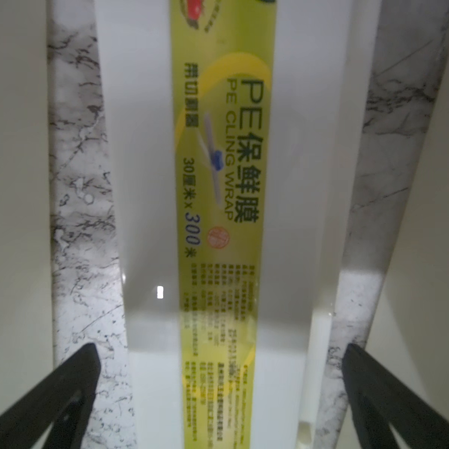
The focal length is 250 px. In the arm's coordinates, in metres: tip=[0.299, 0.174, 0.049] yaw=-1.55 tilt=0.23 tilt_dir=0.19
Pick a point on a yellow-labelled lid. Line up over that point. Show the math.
Yellow-labelled lid: at (222, 175)
Spot straight below the gripper: (225, 346)
Error right in the image ≈ -0.001 m
Error up in the image ≈ 0.065 m
Image right, in the arm's axes = (cos(yaw), sin(yaw)) = (cos(-1.55), sin(-1.55)) = (0.021, -1.000)
Image up, in the arm's axes = (-sin(yaw), cos(yaw)) = (1.000, 0.021)
Move = error right · image right + error up · image up = -0.001 · (0.021, -1.000) + 0.065 · (1.000, 0.021) = (0.065, 0.002) m
New position = tip + move = (0.299, 0.174) + (0.065, 0.002) = (0.364, 0.176) m
Length of the move = √(0.065² + 0.002²) = 0.065 m
Lined up to begin with (within 0.02 m)? 0.065 ≥ 0.02, so no
